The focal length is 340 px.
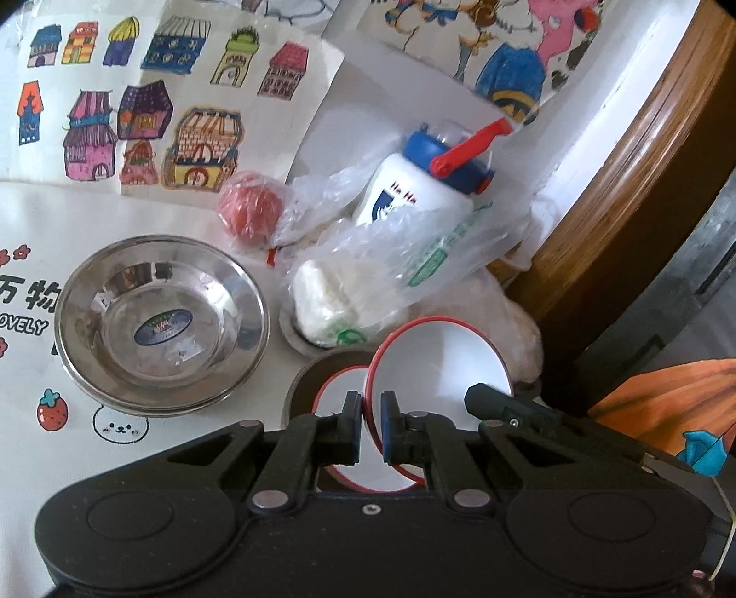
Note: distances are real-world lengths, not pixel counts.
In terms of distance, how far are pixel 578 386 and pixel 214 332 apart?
66.4 cm

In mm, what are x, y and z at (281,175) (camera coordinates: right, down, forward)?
(-102, -160, 359)

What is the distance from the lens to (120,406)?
15.6cm

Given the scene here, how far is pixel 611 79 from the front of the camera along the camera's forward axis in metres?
0.316

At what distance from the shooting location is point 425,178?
1.024ft

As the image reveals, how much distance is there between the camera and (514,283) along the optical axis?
0.496m

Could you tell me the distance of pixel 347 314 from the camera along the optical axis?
0.251 meters

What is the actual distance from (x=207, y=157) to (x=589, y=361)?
71.8 centimetres

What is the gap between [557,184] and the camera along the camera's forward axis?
1.437ft

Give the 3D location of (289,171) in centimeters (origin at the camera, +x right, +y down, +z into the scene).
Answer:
(-9.3, -16.3, 35.9)

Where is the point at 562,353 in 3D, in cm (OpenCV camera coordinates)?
(35.6, 7.2, 56.6)

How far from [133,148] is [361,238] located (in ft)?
0.912

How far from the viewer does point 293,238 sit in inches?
12.85

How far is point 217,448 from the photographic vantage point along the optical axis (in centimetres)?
7.9

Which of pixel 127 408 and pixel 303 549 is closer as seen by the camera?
pixel 303 549

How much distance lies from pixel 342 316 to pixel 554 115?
16.01 inches

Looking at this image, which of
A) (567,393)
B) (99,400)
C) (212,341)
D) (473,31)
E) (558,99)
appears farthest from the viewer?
(567,393)

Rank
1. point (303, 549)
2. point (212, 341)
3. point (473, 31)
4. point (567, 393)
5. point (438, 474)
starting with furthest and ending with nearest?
point (567, 393) > point (473, 31) > point (212, 341) > point (438, 474) > point (303, 549)

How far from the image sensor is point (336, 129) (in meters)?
0.338

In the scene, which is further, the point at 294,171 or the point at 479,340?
the point at 294,171

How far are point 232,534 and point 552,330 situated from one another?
0.540 metres

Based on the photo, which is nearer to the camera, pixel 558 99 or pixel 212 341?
pixel 212 341

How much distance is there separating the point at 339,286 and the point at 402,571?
0.753 feet
